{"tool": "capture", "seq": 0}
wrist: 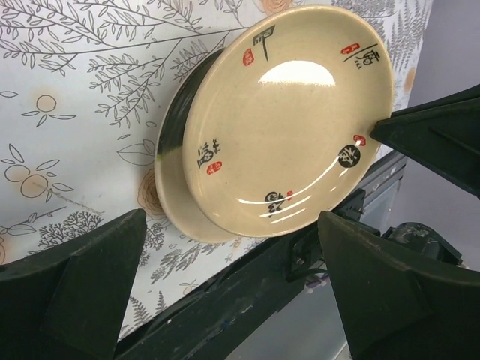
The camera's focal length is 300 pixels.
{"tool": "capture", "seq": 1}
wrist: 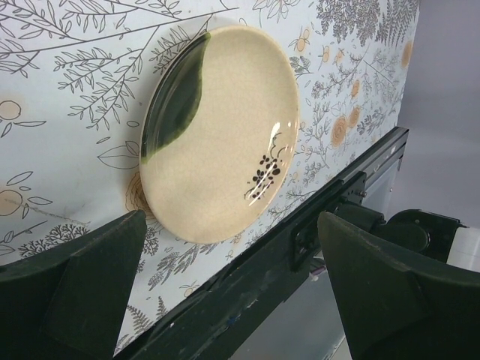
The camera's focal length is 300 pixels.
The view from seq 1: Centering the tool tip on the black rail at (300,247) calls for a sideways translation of 0.085 meters right.
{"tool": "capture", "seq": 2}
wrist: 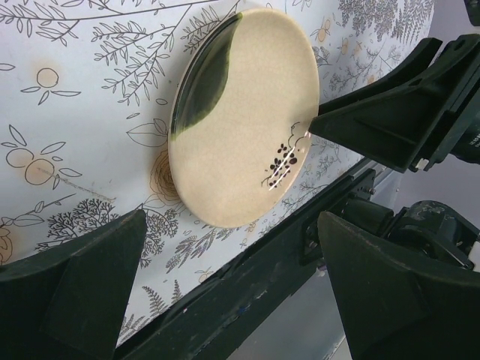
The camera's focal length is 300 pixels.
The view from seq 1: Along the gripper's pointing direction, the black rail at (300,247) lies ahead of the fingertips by 0.095 meters.
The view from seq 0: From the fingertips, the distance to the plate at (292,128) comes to 0.088 meters.
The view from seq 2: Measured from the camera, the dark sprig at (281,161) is 0.260 meters away.
